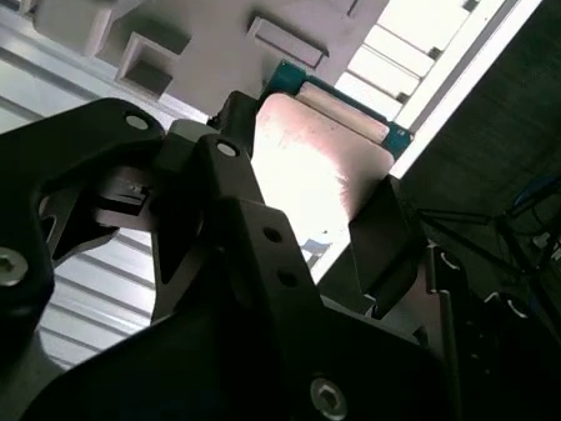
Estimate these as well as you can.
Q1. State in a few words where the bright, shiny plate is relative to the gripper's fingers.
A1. Between the gripper's fingers

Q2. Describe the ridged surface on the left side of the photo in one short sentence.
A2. It is a pale, silvery surface with long parallel grooves.

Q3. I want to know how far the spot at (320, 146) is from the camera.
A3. ~143 millimeters

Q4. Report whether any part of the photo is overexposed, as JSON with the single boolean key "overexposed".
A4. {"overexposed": true}

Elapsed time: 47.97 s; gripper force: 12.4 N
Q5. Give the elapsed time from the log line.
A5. The elapsed time is 47.97 s.

